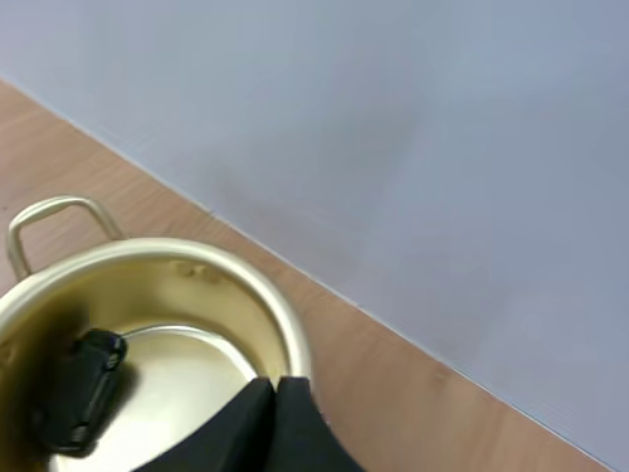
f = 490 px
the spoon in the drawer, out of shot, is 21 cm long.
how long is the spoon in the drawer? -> 21 cm
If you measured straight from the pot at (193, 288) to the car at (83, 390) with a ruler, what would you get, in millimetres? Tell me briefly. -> It comes to 70 mm.
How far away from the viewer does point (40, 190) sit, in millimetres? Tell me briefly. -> I'd say 380 mm.
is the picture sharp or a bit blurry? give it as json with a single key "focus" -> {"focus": "a bit blurry"}
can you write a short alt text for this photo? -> a small toy car sits inside a two-tone metal pot on a wooden surface, with a gripper reaching in from below.
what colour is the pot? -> gold
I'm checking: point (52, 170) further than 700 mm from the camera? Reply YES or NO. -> NO
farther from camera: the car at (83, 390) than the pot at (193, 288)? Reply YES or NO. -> NO
